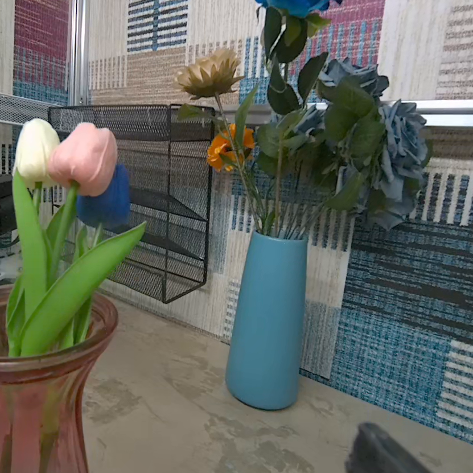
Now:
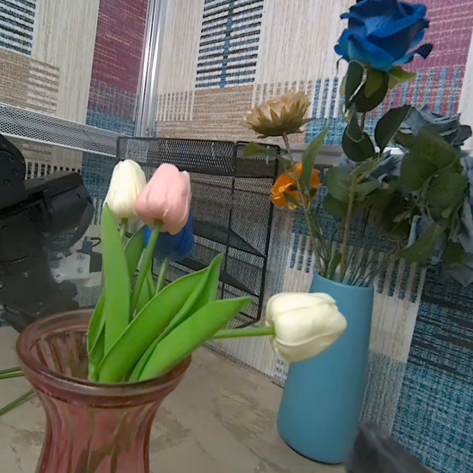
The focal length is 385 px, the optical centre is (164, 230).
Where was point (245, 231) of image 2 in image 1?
[186, 197]
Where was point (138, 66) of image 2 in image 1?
[65, 30]
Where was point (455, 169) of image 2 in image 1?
[374, 117]
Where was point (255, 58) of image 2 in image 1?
[185, 19]
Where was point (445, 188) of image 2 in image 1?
[366, 136]
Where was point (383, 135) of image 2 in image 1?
[305, 86]
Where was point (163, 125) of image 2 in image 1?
[97, 93]
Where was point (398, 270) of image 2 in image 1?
[330, 221]
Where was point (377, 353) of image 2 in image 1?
[314, 302]
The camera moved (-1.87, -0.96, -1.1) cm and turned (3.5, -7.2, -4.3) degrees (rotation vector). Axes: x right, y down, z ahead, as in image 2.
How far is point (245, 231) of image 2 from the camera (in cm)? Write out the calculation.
Match in image 1: (186, 197)
Lens distortion: small
With the camera's turn undone = (186, 197) rotated by (-3.5, 7.2, 4.3) degrees = (237, 224)
Shift in x = 237 - 245 = -8 px, too small to triangulate
Depth ≈ 74.9 cm
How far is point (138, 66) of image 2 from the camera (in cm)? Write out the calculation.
Match in image 1: (65, 30)
Lens distortion: small, but non-square pixels can throw off triangulation
Depth ≈ 94.6 cm
